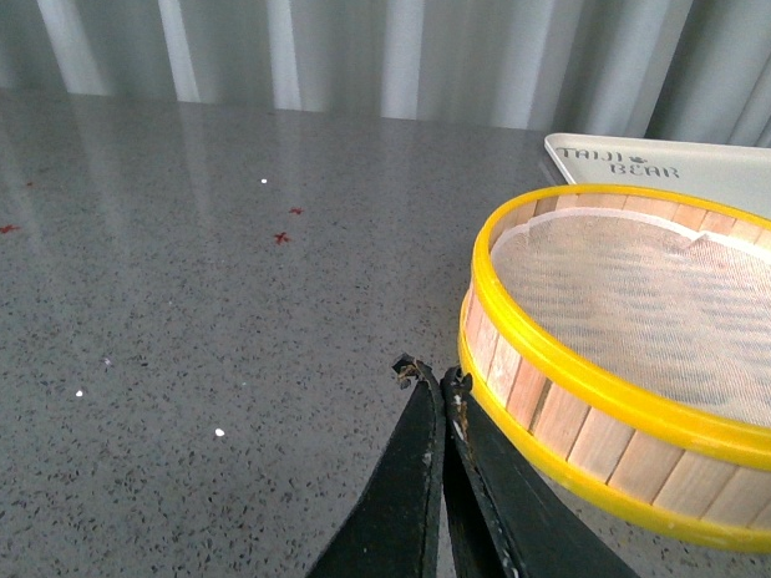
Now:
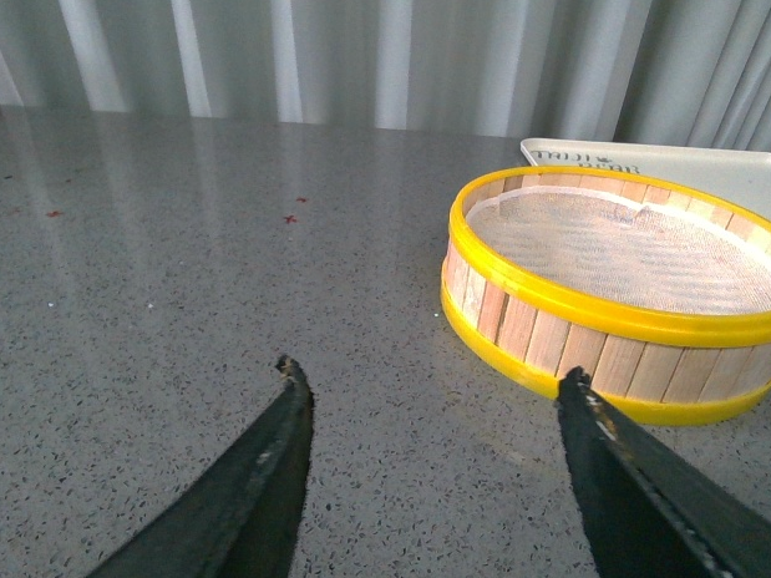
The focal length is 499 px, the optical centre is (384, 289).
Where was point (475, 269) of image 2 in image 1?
[507, 340]
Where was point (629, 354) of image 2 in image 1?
[713, 475]
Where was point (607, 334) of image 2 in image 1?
[684, 450]
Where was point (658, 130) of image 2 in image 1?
[697, 123]
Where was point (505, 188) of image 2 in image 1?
[536, 212]
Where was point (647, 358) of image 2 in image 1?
[736, 482]
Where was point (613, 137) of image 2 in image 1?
[646, 130]
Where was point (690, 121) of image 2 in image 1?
[734, 115]
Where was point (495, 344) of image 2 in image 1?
[529, 432]
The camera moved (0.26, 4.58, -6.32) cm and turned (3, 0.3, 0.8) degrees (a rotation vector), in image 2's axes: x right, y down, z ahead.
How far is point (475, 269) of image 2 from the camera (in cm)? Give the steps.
Match in image 1: (507, 340)
Lens distortion: small
With the camera's turn undone = (507, 340) rotated by (-3, -0.3, -0.8) degrees = (506, 365)
Parallax in y = 365 - 269 = 96 px
Pixels from centre = 365 - 289 = 76 px
Depth = (focal length × move down - pixels from centre × move ahead) / parallax = (499 × 4.58 - 76 × (-6.32)) / 96 = (2285.42 - (-480.32)) / 96 = 2765.74 / 96 = 28.8 cm
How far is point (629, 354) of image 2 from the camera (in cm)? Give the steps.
Match in image 1: (713, 475)
Lens distortion: small
With the camera's turn undone = (713, 475) rotated by (-3, -0.3, -0.8) degrees = (719, 500)
Parallax in y = 500 - 354 = 146 px
Pixels from centre = 500 - 289 = 211 px
Depth = (focal length × move down - pixels from centre × move ahead) / parallax = (499 × 4.58 - 211 × (-6.32)) / 146 = (2285.42 - (-1333.52)) / 146 = 3618.94 / 146 = 24.8 cm
